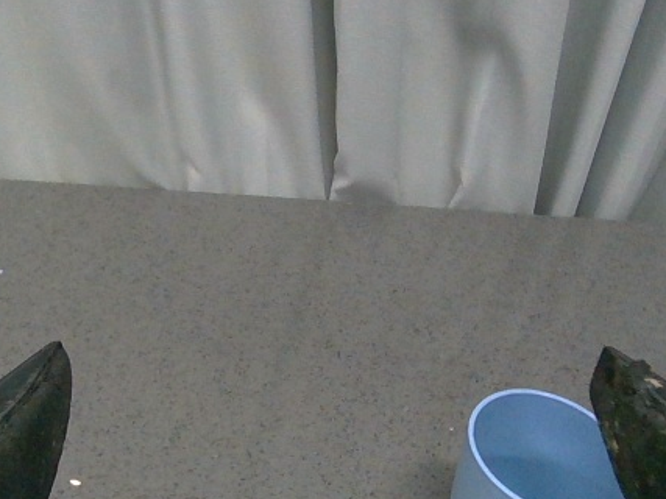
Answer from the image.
How far are the spot at pixel (616, 339) and the spot at pixel (404, 122) from each other in cm? Roughly is fine. Spell it out.
=> twenty-nine centimetres
When you look at this photo, can you tell me which of the two, the spot at pixel (616, 339) or the spot at pixel (573, 128), is positioned farther away from the camera that took it?
=> the spot at pixel (573, 128)
how far between the spot at pixel (573, 128) and the spot at pixel (543, 438)
Report lengths in cm. Roughly is fine. Spell it out.
=> forty-four centimetres
